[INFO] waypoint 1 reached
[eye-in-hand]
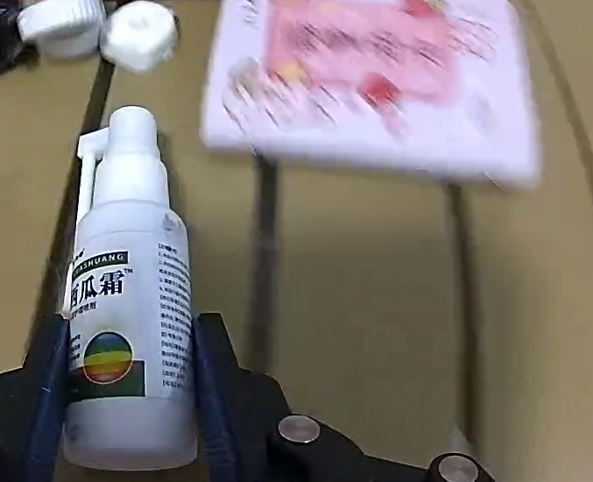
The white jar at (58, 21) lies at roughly 0.153 m from the camera.
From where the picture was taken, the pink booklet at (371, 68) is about 0.156 m away.
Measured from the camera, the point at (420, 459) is 0.127 m away.
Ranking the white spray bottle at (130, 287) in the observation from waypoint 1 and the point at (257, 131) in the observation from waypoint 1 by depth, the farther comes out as the point at (257, 131) in the observation from waypoint 1.
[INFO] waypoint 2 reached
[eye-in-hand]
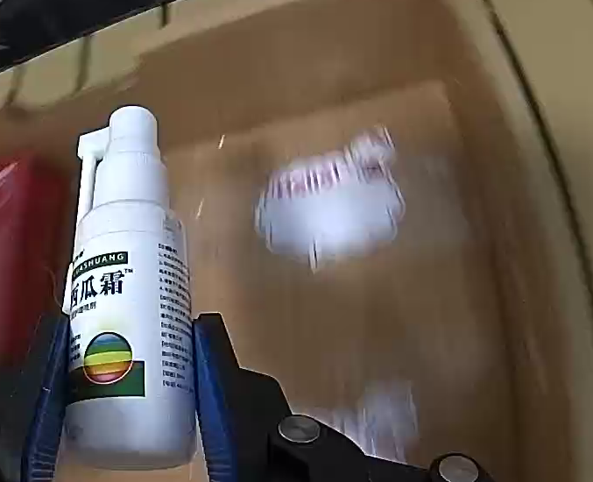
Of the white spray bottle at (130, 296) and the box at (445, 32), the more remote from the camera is the box.
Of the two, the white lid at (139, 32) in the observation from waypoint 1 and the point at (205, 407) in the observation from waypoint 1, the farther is the white lid at (139, 32) in the observation from waypoint 1.
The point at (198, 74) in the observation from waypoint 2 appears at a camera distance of 0.206 m.
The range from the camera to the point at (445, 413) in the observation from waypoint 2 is 0.178 m.
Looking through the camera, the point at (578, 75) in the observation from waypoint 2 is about 0.210 m away.
